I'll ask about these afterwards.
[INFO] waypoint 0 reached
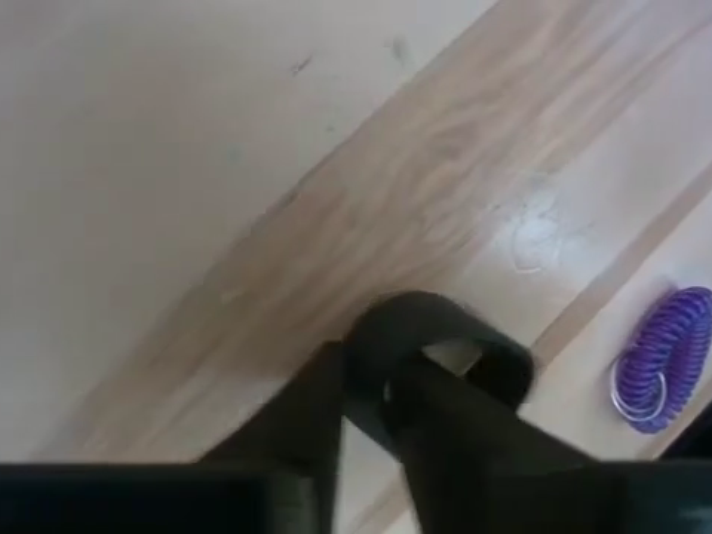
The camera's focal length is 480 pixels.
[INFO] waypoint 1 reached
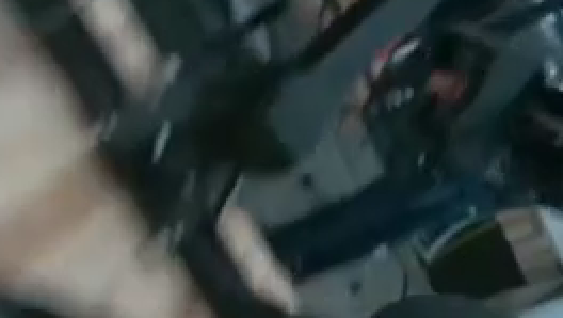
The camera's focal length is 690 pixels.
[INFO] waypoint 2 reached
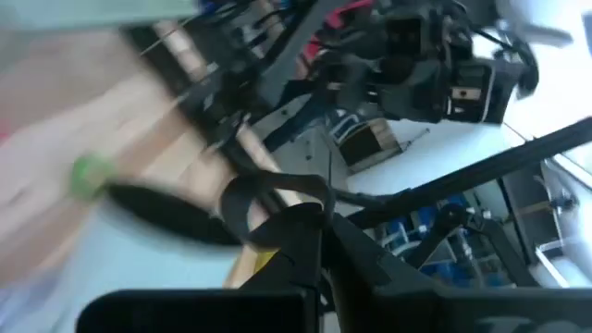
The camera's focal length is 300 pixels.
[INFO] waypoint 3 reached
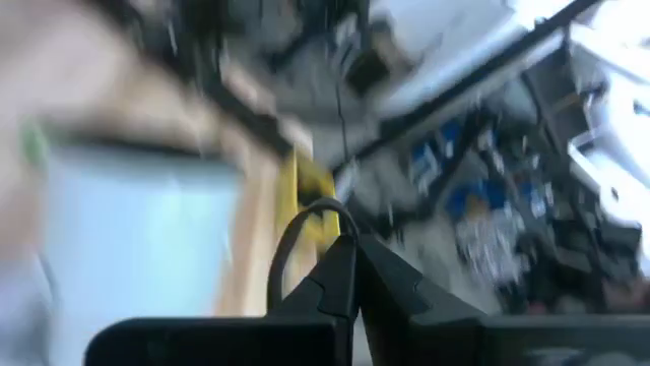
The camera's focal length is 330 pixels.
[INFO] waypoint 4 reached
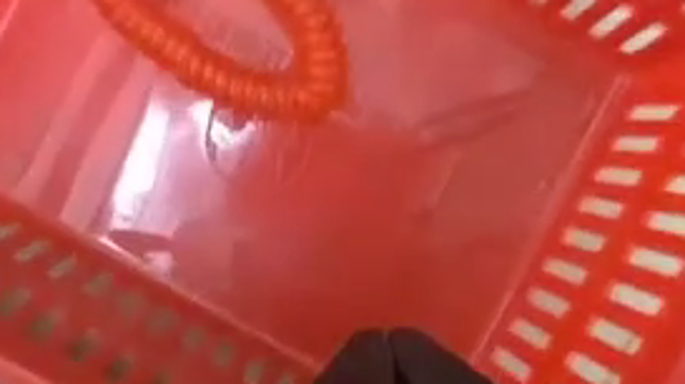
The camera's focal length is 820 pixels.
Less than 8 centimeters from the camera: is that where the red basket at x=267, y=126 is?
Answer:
No
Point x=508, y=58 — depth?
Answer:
About 17.2 centimeters
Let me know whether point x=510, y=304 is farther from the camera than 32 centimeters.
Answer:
No
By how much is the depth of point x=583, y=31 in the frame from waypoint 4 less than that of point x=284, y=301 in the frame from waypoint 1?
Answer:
62.0 centimeters
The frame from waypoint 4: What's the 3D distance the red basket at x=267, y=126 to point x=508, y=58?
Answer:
About 5.2 centimeters
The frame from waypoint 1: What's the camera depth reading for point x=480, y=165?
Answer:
About 32.2 centimeters
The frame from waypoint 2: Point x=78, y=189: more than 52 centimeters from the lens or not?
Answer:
No
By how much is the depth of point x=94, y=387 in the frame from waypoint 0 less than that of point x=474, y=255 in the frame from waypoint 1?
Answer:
476.9 centimeters
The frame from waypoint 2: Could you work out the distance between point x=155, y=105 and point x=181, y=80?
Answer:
About 9.3 centimeters
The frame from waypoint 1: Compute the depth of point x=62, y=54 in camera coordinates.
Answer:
About 60.2 centimeters
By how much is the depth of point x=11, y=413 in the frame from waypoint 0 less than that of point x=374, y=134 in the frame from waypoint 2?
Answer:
474.9 centimeters
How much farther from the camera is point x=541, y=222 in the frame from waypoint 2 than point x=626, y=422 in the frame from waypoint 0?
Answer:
400.4 centimeters
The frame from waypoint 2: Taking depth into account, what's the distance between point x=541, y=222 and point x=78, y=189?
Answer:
About 539.9 centimeters
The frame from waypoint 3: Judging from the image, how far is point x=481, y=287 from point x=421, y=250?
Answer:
About 70.7 centimeters
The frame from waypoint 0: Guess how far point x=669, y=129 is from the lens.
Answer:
About 13.3 centimeters
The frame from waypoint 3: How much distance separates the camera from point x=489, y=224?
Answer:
About 350.5 centimeters
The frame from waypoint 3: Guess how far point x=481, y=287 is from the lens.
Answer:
About 336.7 centimeters
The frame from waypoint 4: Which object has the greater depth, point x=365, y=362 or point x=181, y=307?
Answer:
Point x=181, y=307
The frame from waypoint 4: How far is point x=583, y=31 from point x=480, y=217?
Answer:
About 4.3 centimeters
